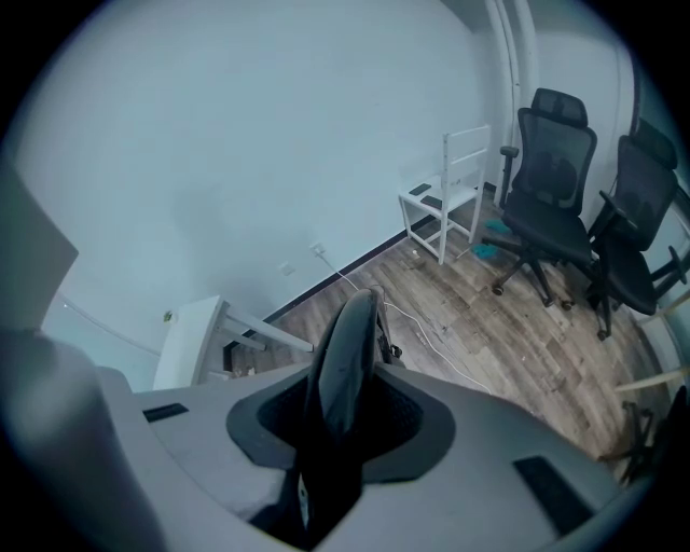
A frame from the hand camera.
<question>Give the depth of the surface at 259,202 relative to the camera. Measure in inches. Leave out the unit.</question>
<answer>29.6</answer>
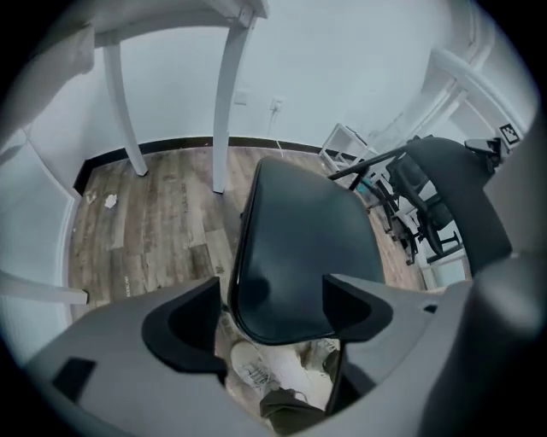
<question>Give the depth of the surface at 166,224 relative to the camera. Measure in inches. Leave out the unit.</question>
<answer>19.5</answer>
